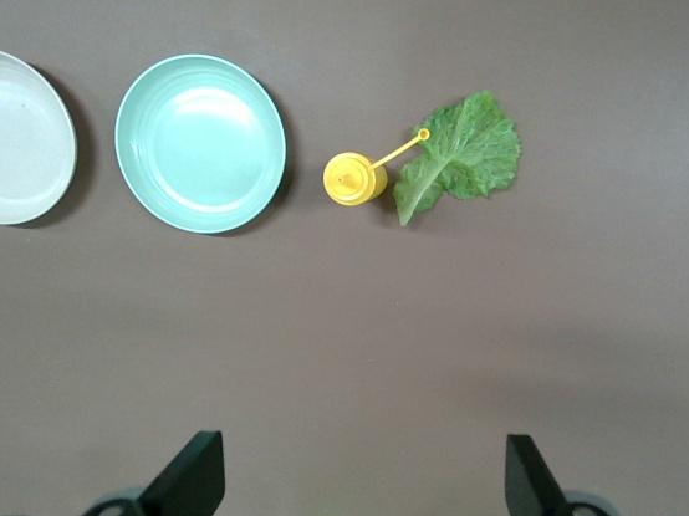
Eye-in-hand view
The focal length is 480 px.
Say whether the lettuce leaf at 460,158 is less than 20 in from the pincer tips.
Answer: Yes
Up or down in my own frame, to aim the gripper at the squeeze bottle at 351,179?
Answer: You'd move up.
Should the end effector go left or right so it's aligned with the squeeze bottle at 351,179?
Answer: Left for the squeeze bottle at 351,179.
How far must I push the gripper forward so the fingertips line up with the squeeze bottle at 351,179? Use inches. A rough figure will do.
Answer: Looks like 11 in.
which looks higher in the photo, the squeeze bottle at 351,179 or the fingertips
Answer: The squeeze bottle at 351,179 is higher in the photo.
